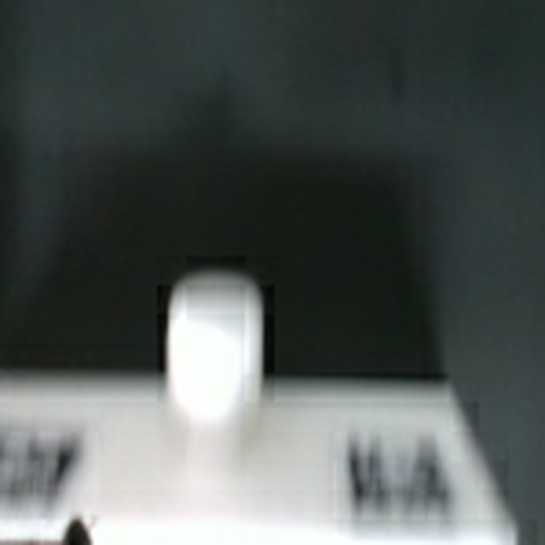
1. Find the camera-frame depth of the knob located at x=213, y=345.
It's about 4.8 inches away.
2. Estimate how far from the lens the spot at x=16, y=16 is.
The depth is 5.2 inches.
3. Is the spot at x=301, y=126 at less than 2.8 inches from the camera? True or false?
False
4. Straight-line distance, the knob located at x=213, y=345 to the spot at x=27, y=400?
1.9 inches or so.
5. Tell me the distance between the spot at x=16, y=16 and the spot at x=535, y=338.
About 5.1 inches.
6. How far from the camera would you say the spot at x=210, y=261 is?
Maybe 5.5 inches.
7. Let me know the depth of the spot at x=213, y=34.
5.2 inches, roughly.
